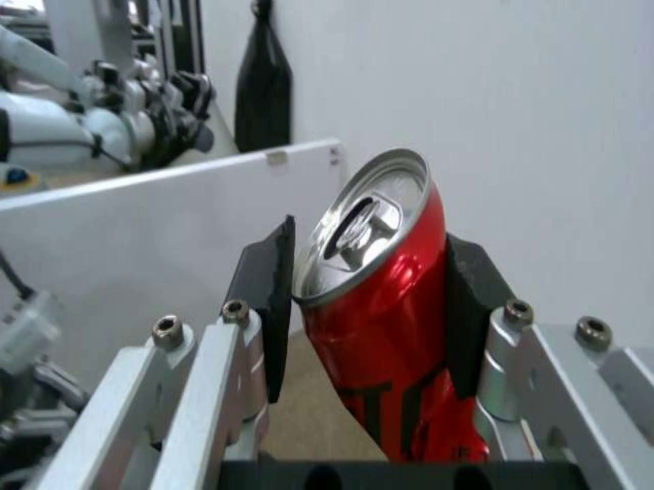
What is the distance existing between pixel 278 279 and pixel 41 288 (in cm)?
61.5

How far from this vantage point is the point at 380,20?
24.75 inches

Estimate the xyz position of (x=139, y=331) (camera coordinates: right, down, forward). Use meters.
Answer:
(-0.366, 0.122, 0.646)

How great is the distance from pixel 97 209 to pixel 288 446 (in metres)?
0.49

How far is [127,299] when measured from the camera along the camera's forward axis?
24.15 inches

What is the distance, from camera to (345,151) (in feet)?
2.61

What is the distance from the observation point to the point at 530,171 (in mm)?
449

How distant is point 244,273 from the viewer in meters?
0.10

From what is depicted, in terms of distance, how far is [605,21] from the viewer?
35.6 centimetres

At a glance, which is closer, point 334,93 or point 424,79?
point 424,79

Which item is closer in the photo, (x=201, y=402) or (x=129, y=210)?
(x=201, y=402)

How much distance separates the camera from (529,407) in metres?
0.07

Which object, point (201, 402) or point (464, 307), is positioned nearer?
point (201, 402)

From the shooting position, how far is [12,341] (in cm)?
28.1

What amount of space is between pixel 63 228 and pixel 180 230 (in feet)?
0.58

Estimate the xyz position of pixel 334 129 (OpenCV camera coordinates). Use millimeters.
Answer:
(20, -220, 817)

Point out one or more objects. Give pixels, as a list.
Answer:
- crushed red can [381,300]
